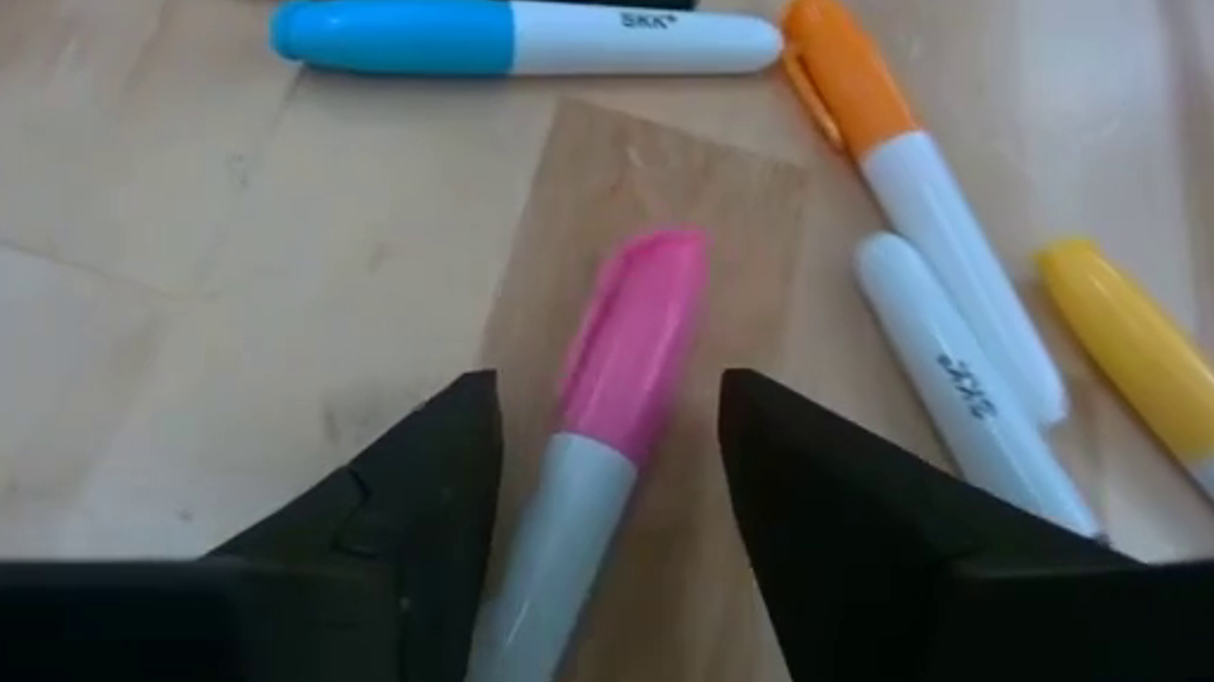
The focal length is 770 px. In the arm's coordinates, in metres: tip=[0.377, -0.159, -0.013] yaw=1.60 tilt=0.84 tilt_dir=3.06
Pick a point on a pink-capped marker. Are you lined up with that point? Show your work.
Pink-capped marker: pixel (626, 355)
Going straight down, the gripper lands at: (615, 410)
Gap right in the image: about 0.000 m
Gap up in the image: about 0.004 m
Image right, in the arm's axes = (cos(yaw), sin(yaw)) = (cos(1.60), sin(1.60)) = (-0.029, 1.000)
Image up, in the arm's axes = (-sin(yaw), cos(yaw)) = (-1.000, -0.029)
Move = gap right * image right + gap up * image up = 0.000 * (-0.029, 1.000) + 0.004 * (-1.000, -0.029) = (-0.004, 0.000) m
New position = tip + move = (0.377, -0.159) + (-0.004, 0.000) = (0.373, -0.159) m
Length of the move = sqrt((-0.004)^2 + 0.000^2) = 0.004 m
Lined up (within 0.02 m)? 0.004 < 0.02, so yes
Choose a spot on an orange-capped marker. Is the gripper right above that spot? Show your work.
Orange-capped marker: pixel (832, 58)
Going straight down, the gripper lands at: (615, 410)
Gap right in the image: about 0.040 m
Gap up in the image: about 0.062 m
Image right, in the arm's axes = (cos(yaw), sin(yaw)) = (cos(1.60), sin(1.60)) = (-0.029, 1.000)
Image up, in the arm's axes = (-sin(yaw), cos(yaw)) = (-1.000, -0.029)
Move = gap right * image right + gap up * image up = 0.040 * (-0.029, 1.000) + 0.062 * (-1.000, -0.029) = (-0.063, 0.038) m
New position = tip + move = (0.377, -0.159) + (-0.063, 0.038) = (0.314, -0.121) m
Length of the move = sqrt((-0.063)^2 + 0.038^2) = 0.074 m
Lined up (within 0.02 m)? 0.074 >= 0.02, so no
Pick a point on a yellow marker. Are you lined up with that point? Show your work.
Yellow marker: pixel (1143, 352)
Going straight down, the gripper lands at: (615, 410)
Gap right in the image: about 0.080 m
Gap up in the image: about 0.009 m
Image right, in the arm's axes = (cos(yaw), sin(yaw)) = (cos(1.60), sin(1.60)) = (-0.029, 1.000)
Image up, in the arm's axes = (-sin(yaw), cos(yaw)) = (-1.000, -0.029)
Move = gap right * image right + gap up * image up = 0.080 * (-0.029, 1.000) + 0.009 * (-1.000, -0.029) = (-0.011, 0.080) m
New position = tip + move = (0.377, -0.159) + (-0.011, 0.080) = (0.366, -0.079) m
Length of the move = sqrt((-0.011)^2 + 0.080^2) = 0.081 m
Lined up (within 0.02 m)? 0.081 >= 0.02, so no
